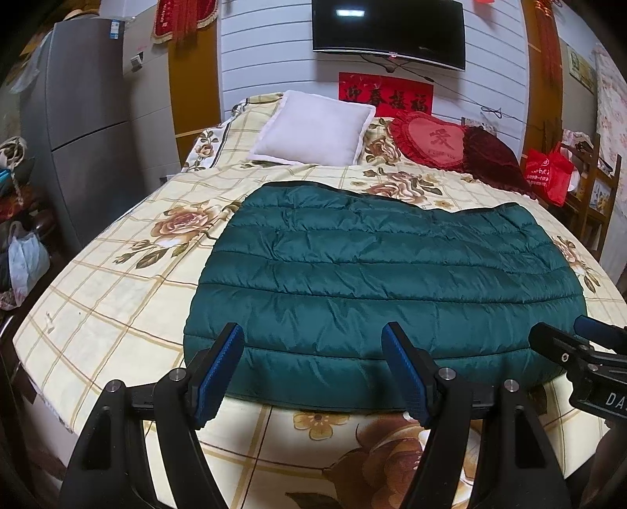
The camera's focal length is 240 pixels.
Tell me the distance from the viewpoint to the surface at x=329, y=247.
a: 21 centimeters b: 15 centimeters c: 11 centimeters
a
Work out whether the surface at x=397, y=360 or the surface at x=149, y=350 is the more distant one.
a: the surface at x=397, y=360 b: the surface at x=149, y=350
b
In terms of depth, which comes first from the camera: the surface at x=421, y=396 or the surface at x=177, y=105?
a: the surface at x=177, y=105 b: the surface at x=421, y=396
b
Range to the surface at x=515, y=207?
a: 19 centimeters b: 27 centimeters
b
the depth at the surface at x=202, y=386?
a: 3 centimeters b: 7 centimeters
b
